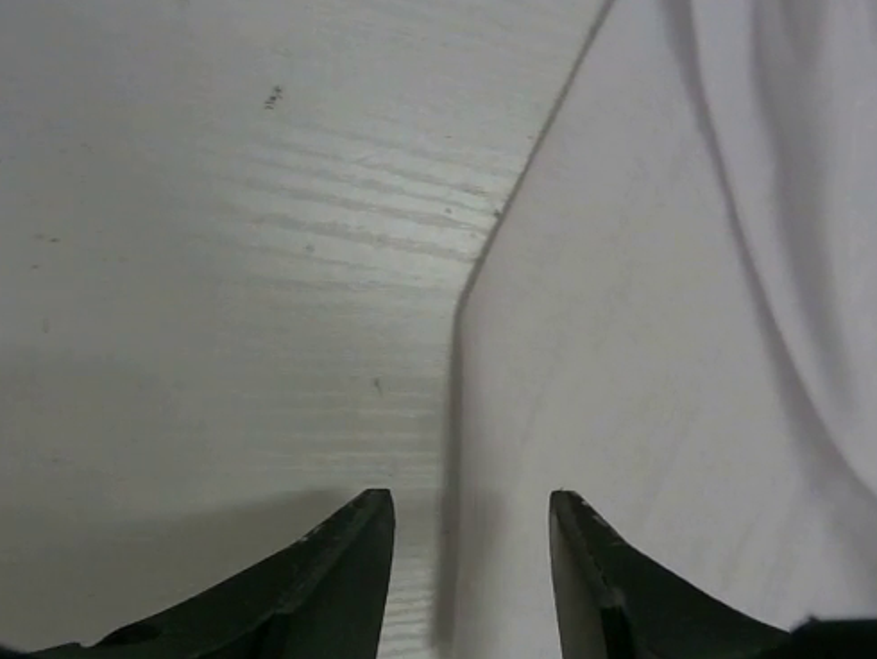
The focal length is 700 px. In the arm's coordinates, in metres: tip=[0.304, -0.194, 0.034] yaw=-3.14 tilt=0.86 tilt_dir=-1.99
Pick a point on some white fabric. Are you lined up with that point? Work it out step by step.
White fabric: pixel (772, 199)
Where the gripper would land if lowered straight down: (427, 486)
Error right in the image ≈ 0.106 m
Error up in the image ≈ 0.077 m
Image right, in the arm's axes = (cos(yaw), sin(yaw)) = (cos(-3.14), sin(-3.14)) = (-1.000, -0.002)
Image up, in the arm's axes = (-sin(yaw), cos(yaw)) = (0.002, -1.000)
Move = error right × image right + error up × image up = 0.106 × (-1.000, -0.002) + 0.077 × (0.002, -1.000) = (-0.106, -0.077) m
New position = tip + move = (0.304, -0.194) + (-0.106, -0.077) = (0.198, -0.271) m
Length of the move = √((-0.106)² + (-0.077)²) = 0.131 m
Lined up (within 0.02 m)? 0.131 ≥ 0.02, so no
